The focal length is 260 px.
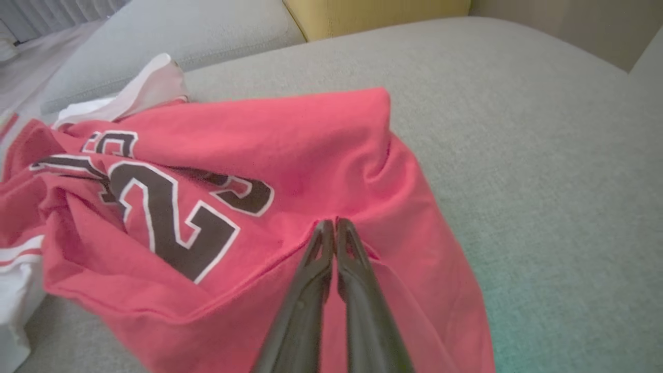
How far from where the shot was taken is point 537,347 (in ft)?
0.360

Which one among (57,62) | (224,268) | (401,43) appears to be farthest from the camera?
(57,62)

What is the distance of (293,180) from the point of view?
131 mm

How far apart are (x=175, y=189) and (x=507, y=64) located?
30.6 centimetres

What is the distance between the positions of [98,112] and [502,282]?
312 mm

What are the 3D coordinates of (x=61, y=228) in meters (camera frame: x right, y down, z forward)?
(-0.149, 0.012, 0.134)

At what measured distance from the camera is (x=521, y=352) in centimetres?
10.9

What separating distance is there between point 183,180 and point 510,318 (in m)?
0.182

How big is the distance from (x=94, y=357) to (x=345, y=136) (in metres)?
0.163

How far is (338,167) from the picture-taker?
0.117 metres

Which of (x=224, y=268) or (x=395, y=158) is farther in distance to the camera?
(x=224, y=268)

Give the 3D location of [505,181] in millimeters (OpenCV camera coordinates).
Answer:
(108, -16, 157)

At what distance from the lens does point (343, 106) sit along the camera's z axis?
0.376 feet

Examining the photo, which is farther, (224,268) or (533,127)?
(533,127)

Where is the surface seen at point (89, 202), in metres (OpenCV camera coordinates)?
(-0.134, -0.003, 0.137)

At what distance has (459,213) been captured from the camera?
147 mm

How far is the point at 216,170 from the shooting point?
137mm

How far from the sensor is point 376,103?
11.1 centimetres

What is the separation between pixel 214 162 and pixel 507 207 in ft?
0.543

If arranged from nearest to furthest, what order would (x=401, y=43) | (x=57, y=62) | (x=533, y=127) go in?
1. (x=533, y=127)
2. (x=401, y=43)
3. (x=57, y=62)

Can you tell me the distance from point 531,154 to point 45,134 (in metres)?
0.348

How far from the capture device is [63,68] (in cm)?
49.4

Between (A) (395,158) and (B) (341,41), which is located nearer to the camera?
(A) (395,158)
